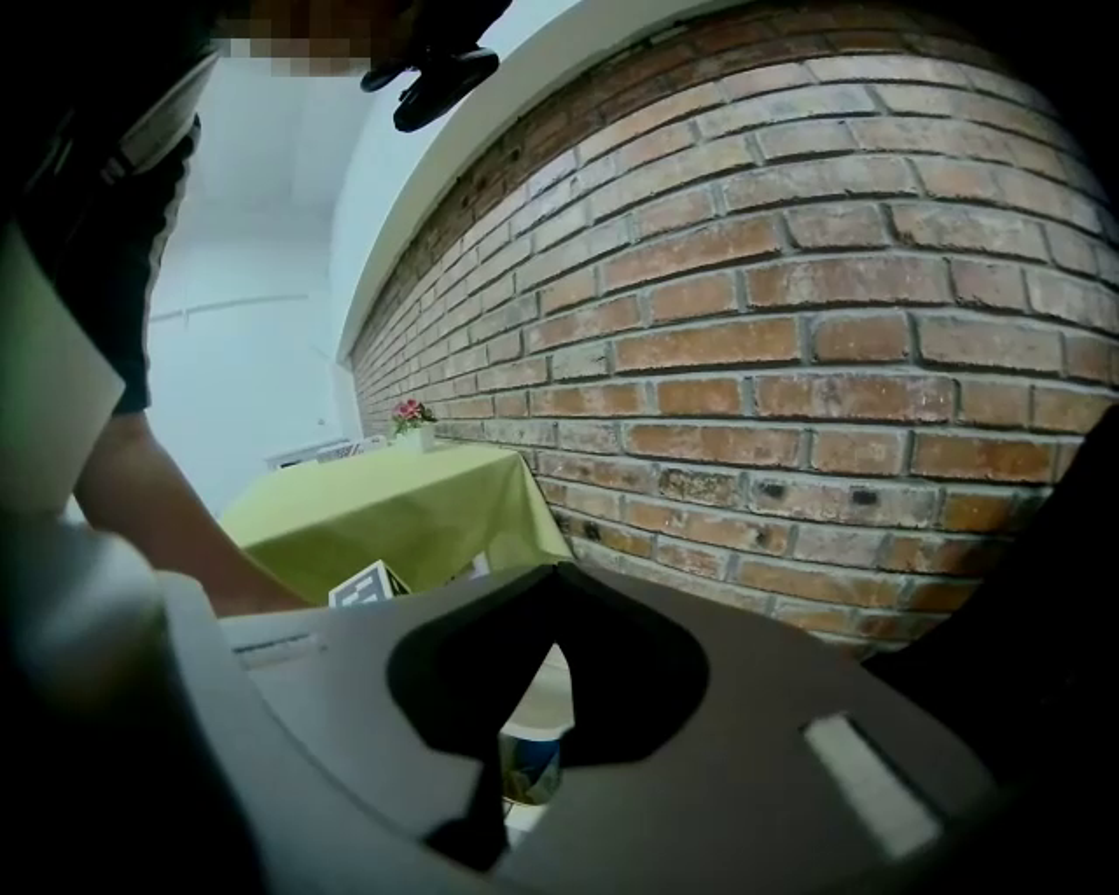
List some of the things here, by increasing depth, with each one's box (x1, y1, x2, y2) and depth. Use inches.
1. white framed card: [329, 561, 411, 608], 7.5 in
2. green tablecloth: [222, 444, 570, 605], 13.3 in
3. potted pink flower: [393, 399, 437, 453], 25.0 in

